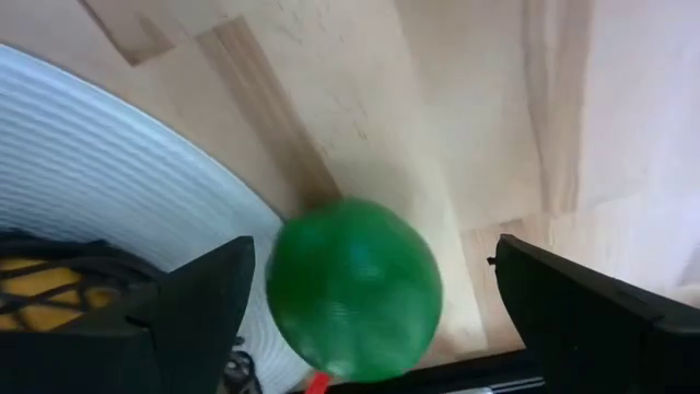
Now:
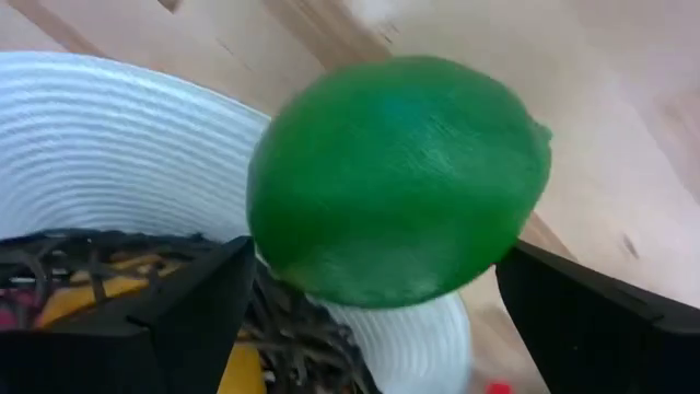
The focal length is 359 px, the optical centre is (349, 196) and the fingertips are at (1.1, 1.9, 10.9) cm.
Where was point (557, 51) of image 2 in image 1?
[428, 185]
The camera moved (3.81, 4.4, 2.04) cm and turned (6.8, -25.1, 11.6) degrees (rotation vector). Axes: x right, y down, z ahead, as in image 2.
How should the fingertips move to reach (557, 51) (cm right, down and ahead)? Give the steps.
Match in image 1: (428, 185)
Lens distortion: small
With the camera's turn undone = (428, 185) rotated by (-6.8, 25.1, -11.6) degrees = (623, 193)
Disparity in y = 193 - 51 = 142 px
Pixels from centre = 193 - 196 = -3 px
Depth = (focal length * move down - pixels from centre * move ahead) / disparity = (359 * 4.4 - (-3) * 2.04) / 142 = (1579.6 - (-6.12)) / 142 = 1585.72 / 142 = 11.2 cm
Right of the camera = (x - centre x) * depth / focal length = (557 - 349) * 11.2 / 359 = 6.5 cm
Down from the camera = (y - centre y) * depth / focal length = (51 - 196) * 11.2 / 359 = -4.5 cm
From the fingertips = (right, down, depth) - fingertips = (6.5, -4.5, 11.2) - (1.1, 1.9, 10.9) = (5.4, -6.4, 0.3) cm
Is that point where the fingertips would close? no
